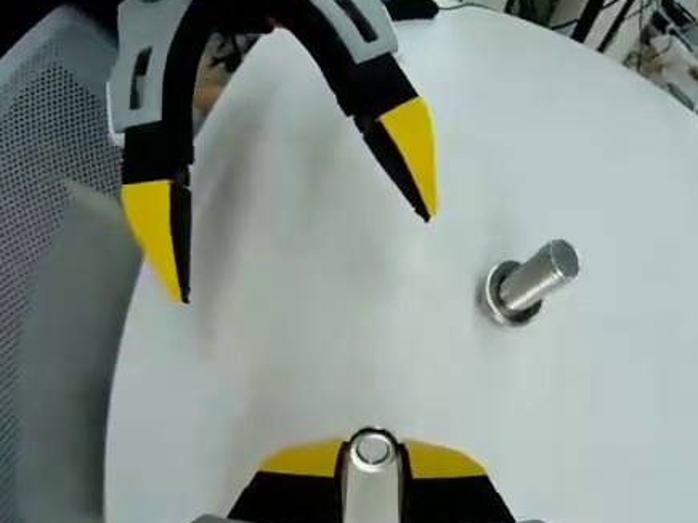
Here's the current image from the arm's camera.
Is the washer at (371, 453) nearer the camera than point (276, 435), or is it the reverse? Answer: washer at (371, 453)
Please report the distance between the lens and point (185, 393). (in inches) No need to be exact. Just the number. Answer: 6
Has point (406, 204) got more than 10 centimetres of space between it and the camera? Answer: yes
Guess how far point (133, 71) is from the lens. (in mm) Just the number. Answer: 95
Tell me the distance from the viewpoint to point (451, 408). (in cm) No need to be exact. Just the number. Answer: 16
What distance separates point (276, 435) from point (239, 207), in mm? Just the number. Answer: 137
